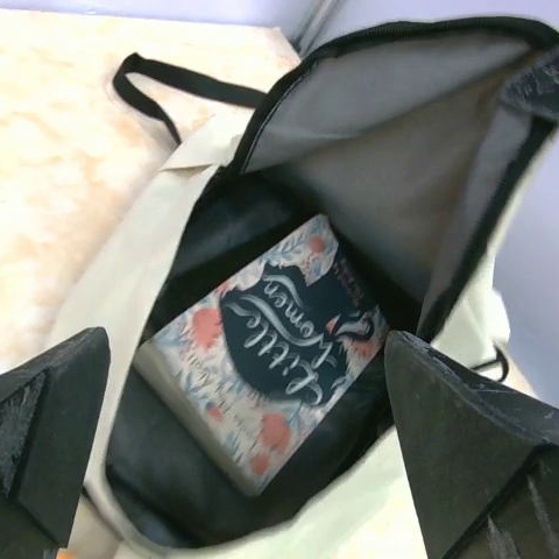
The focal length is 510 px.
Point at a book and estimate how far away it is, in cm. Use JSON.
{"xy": [254, 361], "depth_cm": 36.4}
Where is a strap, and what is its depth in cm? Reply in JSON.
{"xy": [175, 76], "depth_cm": 58.3}
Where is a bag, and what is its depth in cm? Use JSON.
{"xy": [381, 142], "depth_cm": 33.2}
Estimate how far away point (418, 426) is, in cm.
11.8
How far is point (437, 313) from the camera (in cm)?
28.9
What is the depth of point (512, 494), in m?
0.077
